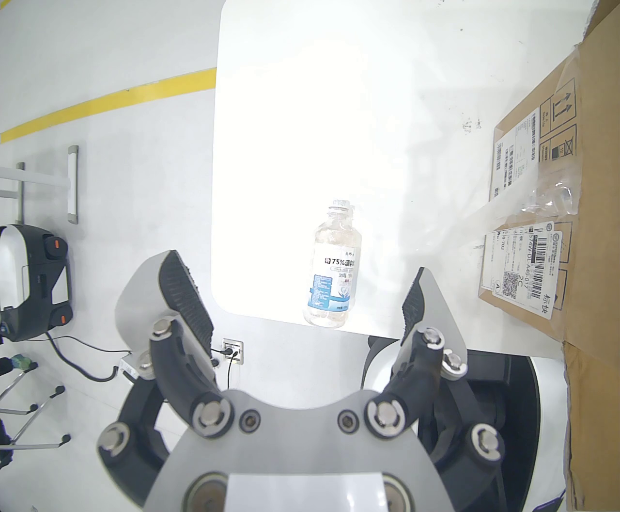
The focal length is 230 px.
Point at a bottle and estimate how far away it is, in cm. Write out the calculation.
Location: (334, 272)
Endpoints: (325, 327), (344, 200)
Apparent span = √((344 − 325)² + (327 − 200)²) = 128 px
Actual span ≈ 17.9 cm
Depth = focal length × actual span / apparent span = 230 × 17.9 / 128 = 32.2 cm
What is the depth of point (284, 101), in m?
0.372
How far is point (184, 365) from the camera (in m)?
0.074
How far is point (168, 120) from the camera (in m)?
1.134
